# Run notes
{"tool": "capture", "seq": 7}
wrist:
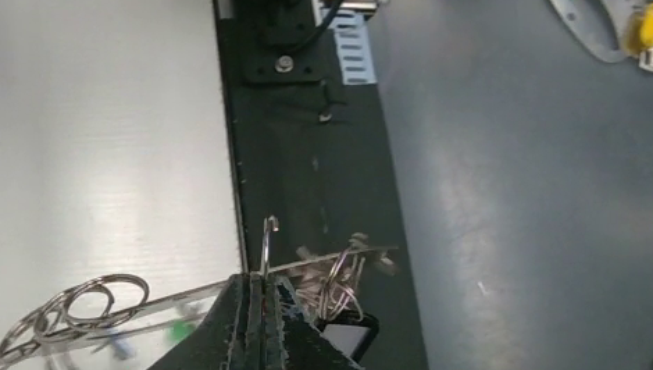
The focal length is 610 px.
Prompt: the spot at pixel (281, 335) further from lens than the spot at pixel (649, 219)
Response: Nope

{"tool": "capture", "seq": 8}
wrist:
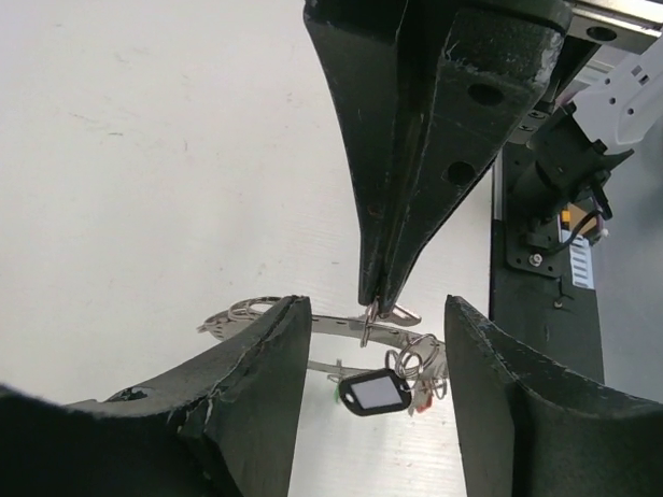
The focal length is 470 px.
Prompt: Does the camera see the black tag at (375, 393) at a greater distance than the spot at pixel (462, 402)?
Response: Yep

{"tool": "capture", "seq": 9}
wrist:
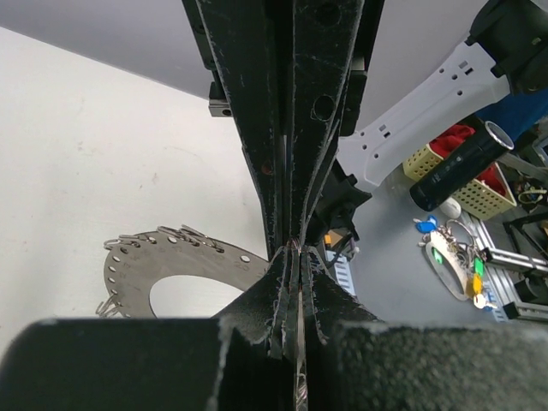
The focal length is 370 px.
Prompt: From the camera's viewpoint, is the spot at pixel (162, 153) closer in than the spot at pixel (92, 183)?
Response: Nope

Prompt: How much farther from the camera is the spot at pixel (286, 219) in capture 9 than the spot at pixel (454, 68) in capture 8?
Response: 65 millimetres

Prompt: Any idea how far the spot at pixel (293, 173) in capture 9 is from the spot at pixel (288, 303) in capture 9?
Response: About 67 millimetres

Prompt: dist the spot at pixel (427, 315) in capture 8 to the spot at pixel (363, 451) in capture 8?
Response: About 142 millimetres

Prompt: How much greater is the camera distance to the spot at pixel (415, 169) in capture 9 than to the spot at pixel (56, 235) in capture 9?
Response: About 388 millimetres

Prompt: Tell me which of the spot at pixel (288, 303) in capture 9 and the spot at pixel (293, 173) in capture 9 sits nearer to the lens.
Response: The spot at pixel (288, 303) in capture 9

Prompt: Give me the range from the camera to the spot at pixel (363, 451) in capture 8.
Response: About 400 millimetres

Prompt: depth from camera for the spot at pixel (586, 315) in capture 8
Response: About 492 millimetres

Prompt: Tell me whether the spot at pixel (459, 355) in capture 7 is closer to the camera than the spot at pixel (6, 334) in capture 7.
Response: Nope

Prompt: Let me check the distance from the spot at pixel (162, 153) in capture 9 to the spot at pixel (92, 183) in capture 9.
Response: About 106 millimetres

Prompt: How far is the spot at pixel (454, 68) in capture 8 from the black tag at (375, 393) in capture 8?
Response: About 173 millimetres

